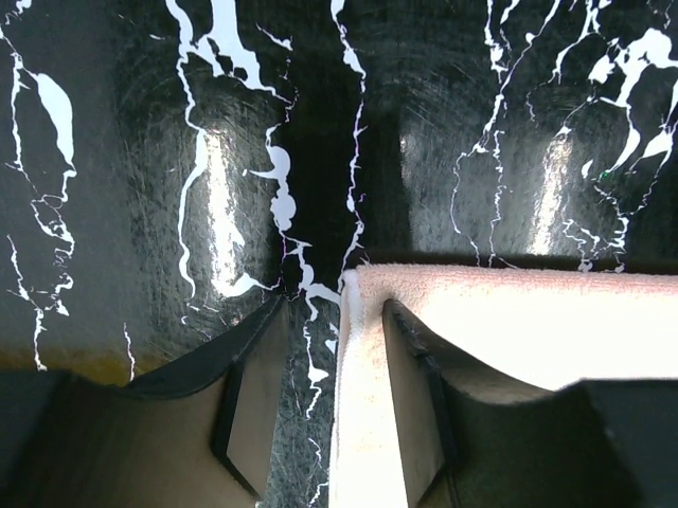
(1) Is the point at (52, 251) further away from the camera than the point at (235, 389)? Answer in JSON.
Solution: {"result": true}
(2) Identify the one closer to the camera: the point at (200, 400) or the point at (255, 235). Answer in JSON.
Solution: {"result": "point at (200, 400)"}
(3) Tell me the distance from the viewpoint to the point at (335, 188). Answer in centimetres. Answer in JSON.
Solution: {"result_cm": 13.9}
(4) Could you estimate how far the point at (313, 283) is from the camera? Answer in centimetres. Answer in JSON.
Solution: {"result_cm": 15.2}
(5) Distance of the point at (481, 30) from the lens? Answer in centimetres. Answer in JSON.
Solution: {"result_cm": 12.2}
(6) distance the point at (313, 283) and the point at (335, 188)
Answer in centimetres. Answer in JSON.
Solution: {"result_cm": 3.6}
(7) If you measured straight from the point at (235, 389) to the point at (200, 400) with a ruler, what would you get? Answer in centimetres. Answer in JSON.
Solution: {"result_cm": 2.0}
